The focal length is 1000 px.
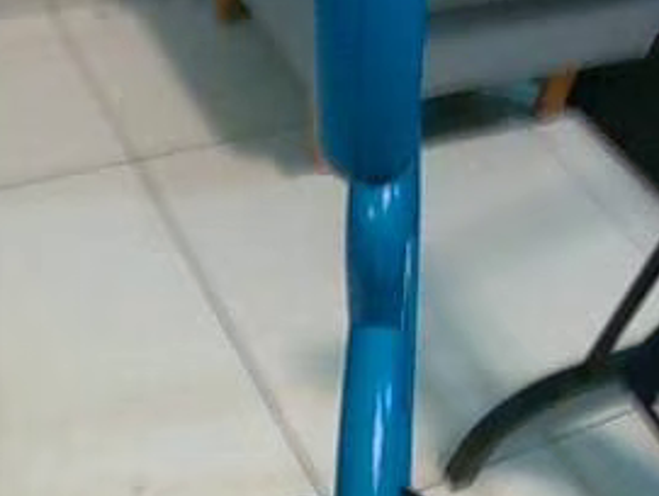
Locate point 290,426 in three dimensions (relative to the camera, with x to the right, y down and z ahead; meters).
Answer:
(-0.039, 0.179, 0.980)

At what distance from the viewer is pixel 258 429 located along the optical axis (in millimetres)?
970

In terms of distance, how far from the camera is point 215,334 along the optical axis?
40.92 inches

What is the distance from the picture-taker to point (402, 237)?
0.318ft

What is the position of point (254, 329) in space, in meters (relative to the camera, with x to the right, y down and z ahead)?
(-0.081, 0.088, 1.058)

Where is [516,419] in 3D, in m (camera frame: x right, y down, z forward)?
(0.176, 0.162, 0.930)

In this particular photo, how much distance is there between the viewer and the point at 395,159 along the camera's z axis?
94 millimetres

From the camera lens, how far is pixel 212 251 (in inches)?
44.32

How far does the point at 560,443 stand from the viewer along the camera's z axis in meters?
1.05

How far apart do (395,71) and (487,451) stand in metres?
0.90

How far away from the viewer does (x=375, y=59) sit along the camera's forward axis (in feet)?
0.29

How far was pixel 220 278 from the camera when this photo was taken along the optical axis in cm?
109.8

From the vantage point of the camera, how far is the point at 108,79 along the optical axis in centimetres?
129.7
